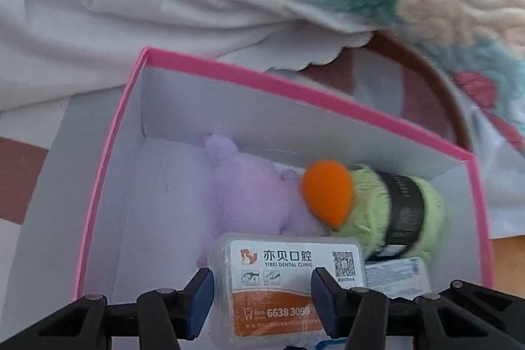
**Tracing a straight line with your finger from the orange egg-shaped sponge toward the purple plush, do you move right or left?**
left

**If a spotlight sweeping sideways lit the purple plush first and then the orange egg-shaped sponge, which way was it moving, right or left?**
right

